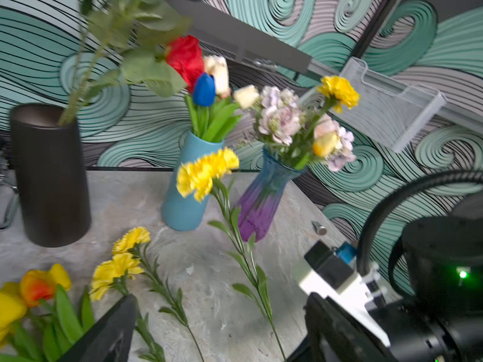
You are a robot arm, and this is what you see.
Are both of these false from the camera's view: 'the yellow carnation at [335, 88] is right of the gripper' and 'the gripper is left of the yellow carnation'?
no
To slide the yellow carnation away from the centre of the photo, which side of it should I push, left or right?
left
